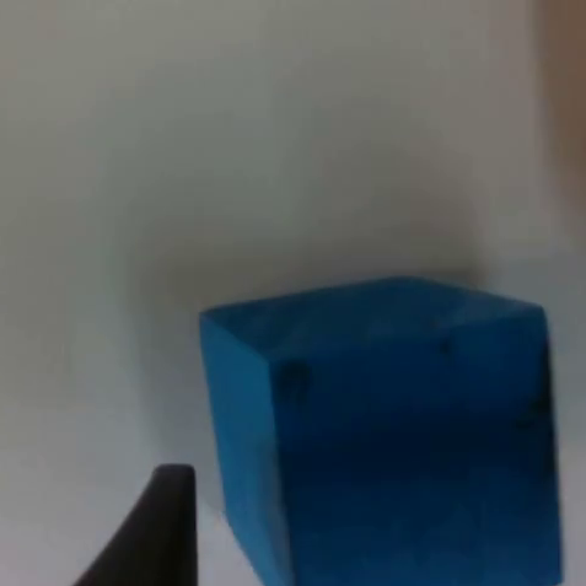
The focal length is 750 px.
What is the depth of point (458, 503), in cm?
12.5
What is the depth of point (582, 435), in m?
0.188
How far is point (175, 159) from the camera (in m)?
0.158
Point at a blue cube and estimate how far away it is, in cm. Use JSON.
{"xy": [386, 431], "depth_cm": 12.1}
